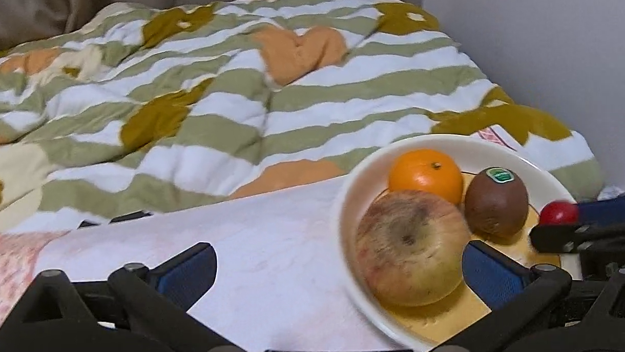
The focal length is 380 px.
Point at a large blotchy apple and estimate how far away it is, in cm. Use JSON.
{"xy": [411, 235], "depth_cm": 21.2}
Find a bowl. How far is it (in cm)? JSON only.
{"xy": [369, 177], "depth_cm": 29.3}
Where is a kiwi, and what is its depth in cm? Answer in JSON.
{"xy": [497, 200], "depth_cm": 26.0}
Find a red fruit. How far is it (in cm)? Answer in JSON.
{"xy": [557, 212], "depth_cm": 20.8}
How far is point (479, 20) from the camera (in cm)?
99.7
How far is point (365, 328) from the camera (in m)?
0.231
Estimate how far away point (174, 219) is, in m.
0.308
